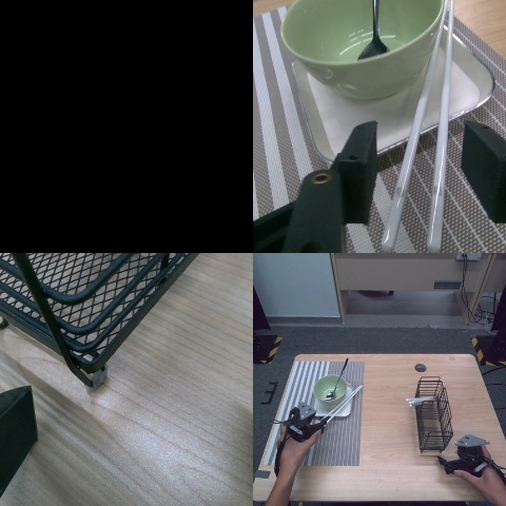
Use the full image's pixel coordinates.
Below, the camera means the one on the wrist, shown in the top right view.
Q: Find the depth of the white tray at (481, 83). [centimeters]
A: Depth: 18.7 centimeters.
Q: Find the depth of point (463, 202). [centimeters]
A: Depth: 14.8 centimeters.
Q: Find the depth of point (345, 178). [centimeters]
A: Depth: 7.6 centimeters.
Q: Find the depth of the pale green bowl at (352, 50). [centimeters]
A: Depth: 22.5 centimeters.
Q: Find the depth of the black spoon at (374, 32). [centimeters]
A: Depth: 20.6 centimeters.
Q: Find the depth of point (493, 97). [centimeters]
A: Depth: 18.8 centimeters.
